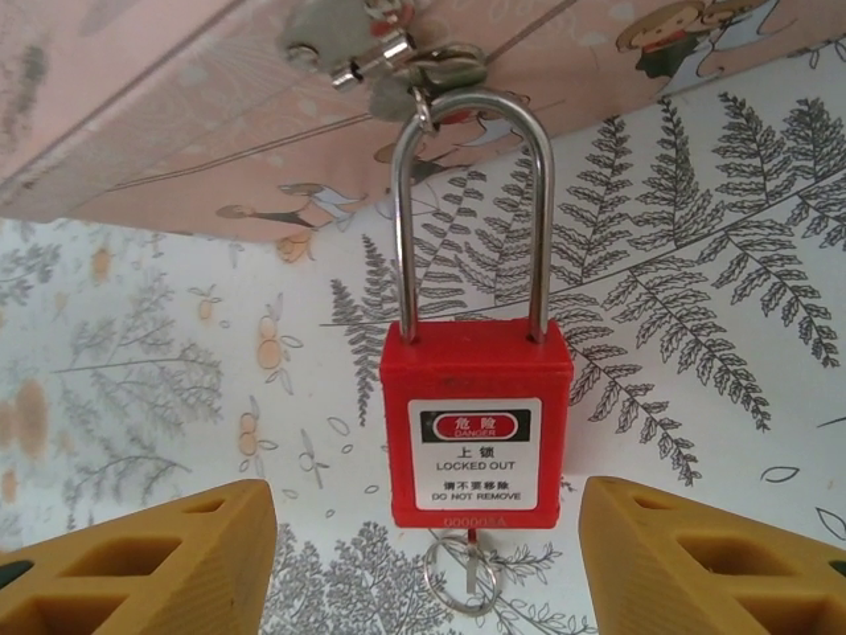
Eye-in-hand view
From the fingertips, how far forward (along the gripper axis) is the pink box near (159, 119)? roughly 3.2 centimeters
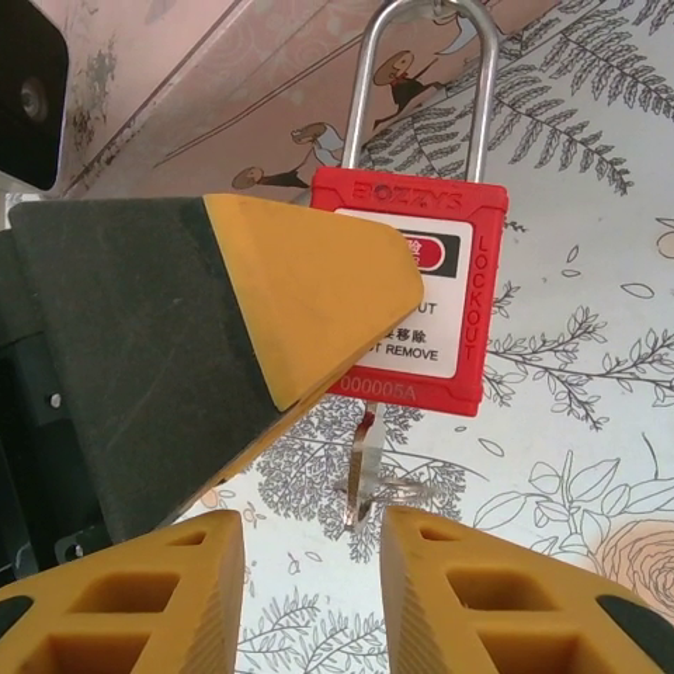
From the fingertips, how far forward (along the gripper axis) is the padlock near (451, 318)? roughly 2.8 centimeters
